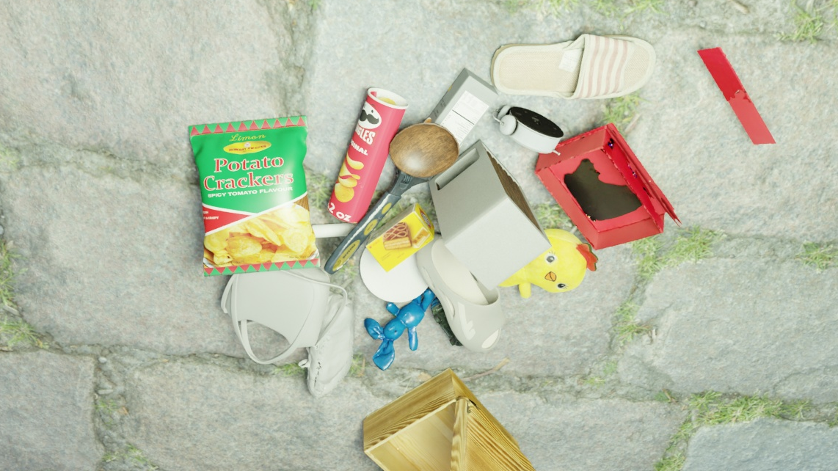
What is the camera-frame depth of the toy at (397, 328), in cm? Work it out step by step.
Opposite edges: (369, 335), (434, 293)
Physical size across the view ≈ 14.5 cm
Apparent size = √((434 - 369)² + (335 - 293)²) = 77 px
Focal length ≈ 670 px
Depth = focal length × physical size / apparent size = 670 × 14.5 / 77 = 126.2 cm
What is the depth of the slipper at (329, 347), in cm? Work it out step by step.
Opposite edges: (352, 304), (310, 394)
Physical size across the view ≈ 19.1 cm
Apparent size = √((352 - 310)² + (394 - 304)²) = 99 px
Depth = focal length × physical size / apparent size = 670 × 19.1 / 99 = 129.3 cm
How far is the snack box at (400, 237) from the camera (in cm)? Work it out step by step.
Opposite edges: (374, 257), (428, 217)
Physical size across the view ≈ 11.8 cm
Apparent size = √((428 - 374)² + (257 - 217)²) = 67 px
Depth = focal length × physical size / apparent size = 670 × 11.8 / 67 = 118.0 cm
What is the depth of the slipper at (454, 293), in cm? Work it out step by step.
Opposite edges: (435, 237), (494, 344)
Physical size across the view ≈ 22.2 cm
Apparent size = √((494 - 435)² + (344 - 237)²) = 122 px
Depth = focal length × physical size / apparent size = 670 × 22.2 / 122 = 121.9 cm
